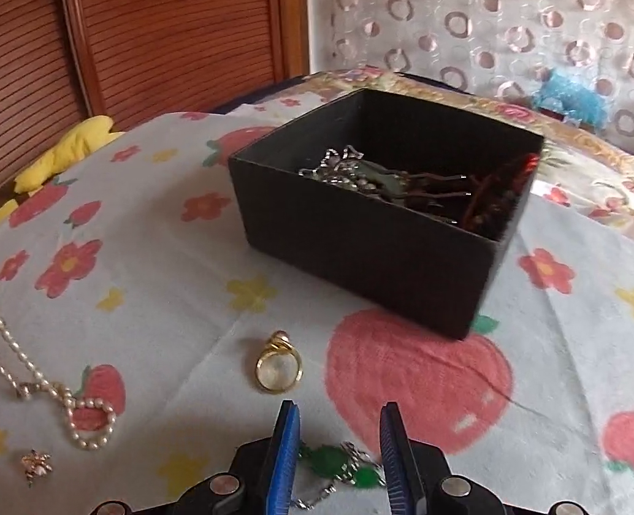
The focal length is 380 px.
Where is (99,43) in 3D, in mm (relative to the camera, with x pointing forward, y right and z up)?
(684, -515, 534)

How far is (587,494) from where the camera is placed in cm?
9.4

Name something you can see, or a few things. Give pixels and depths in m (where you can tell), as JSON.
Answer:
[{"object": "green stone bracelet", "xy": [342, 469]}, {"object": "gold ring", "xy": [279, 368]}, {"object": "black box", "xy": [379, 227], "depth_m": 0.143}, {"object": "small flower-shaped earring", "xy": [35, 464], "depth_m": 0.112}, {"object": "flowered cloth", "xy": [618, 374], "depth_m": 0.131}]

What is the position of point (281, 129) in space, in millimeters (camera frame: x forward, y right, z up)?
(196, -20, 70)

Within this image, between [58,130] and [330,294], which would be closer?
[330,294]

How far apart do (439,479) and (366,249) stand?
98 millimetres

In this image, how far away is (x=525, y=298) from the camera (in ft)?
0.558

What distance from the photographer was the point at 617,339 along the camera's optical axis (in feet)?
0.477

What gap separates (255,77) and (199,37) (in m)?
0.291

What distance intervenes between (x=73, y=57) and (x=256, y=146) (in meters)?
0.843

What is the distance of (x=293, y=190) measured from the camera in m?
0.161

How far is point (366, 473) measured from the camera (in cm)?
11.5

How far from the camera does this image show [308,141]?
0.218 m

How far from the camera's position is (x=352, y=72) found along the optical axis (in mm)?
1310

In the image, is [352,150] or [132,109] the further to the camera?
[132,109]

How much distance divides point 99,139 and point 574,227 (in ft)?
2.211

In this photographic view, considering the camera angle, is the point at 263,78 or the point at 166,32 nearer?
the point at 166,32

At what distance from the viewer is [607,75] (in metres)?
1.274
